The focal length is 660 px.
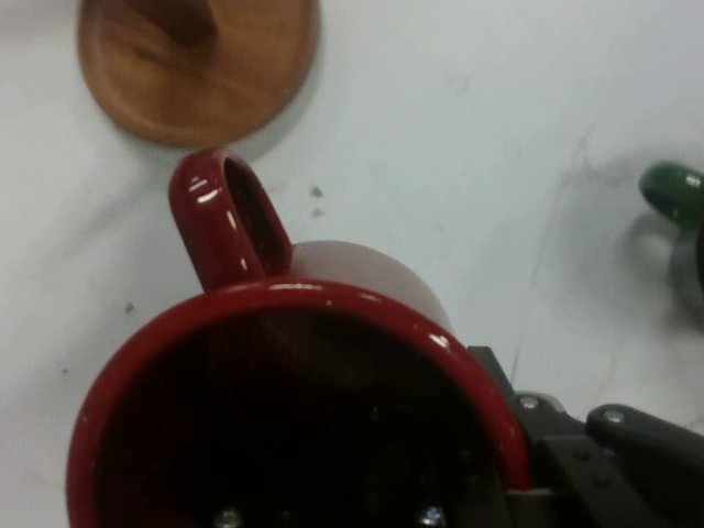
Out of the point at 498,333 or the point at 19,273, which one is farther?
the point at 19,273

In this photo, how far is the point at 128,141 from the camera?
39.9 cm

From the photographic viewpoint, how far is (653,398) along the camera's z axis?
1.069ft

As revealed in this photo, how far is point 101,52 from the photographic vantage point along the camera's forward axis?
0.399 metres

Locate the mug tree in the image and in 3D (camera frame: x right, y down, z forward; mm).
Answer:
(198, 66), at (-88, -113, 384)

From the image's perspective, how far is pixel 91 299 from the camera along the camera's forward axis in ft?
1.299

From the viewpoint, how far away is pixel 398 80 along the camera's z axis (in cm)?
36.2

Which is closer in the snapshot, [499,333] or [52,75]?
[499,333]

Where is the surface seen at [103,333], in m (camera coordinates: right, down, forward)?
(-0.146, 0.041, 0.393)

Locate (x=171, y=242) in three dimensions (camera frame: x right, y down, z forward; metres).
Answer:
(-0.105, -0.012, 0.386)

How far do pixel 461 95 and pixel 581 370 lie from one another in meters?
0.155

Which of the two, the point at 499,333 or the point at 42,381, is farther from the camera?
the point at 42,381

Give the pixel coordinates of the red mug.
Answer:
[298,408]

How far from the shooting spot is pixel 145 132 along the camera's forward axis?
0.390 m

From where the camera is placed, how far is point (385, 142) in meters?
0.363

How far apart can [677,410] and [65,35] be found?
407mm

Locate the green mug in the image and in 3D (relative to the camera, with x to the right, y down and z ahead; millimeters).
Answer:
(672, 198), at (143, -29, 300)

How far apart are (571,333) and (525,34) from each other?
0.156 m

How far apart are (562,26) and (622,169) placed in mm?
80

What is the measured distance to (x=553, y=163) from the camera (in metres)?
0.342
